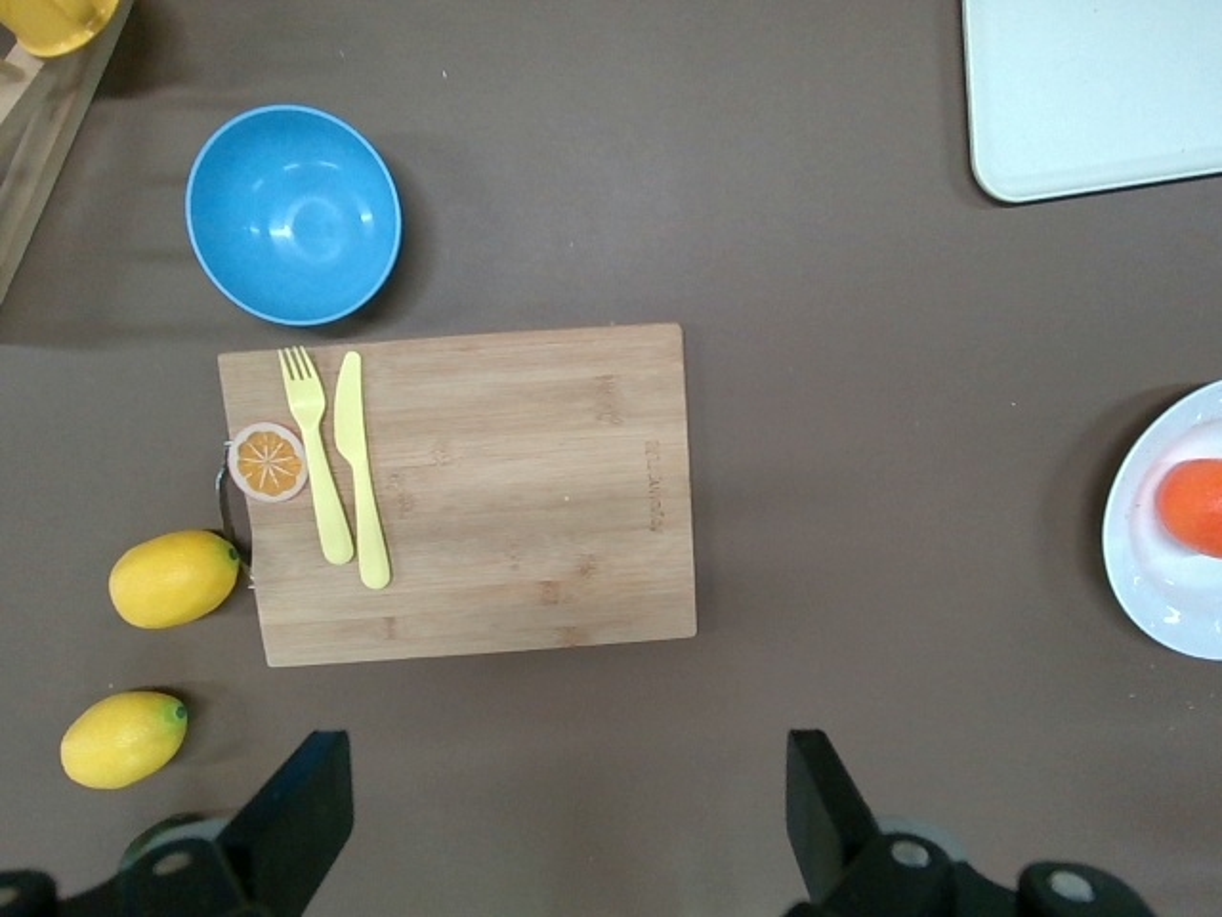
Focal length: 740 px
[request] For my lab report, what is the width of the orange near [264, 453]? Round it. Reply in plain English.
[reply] That'd be about 2 inches.
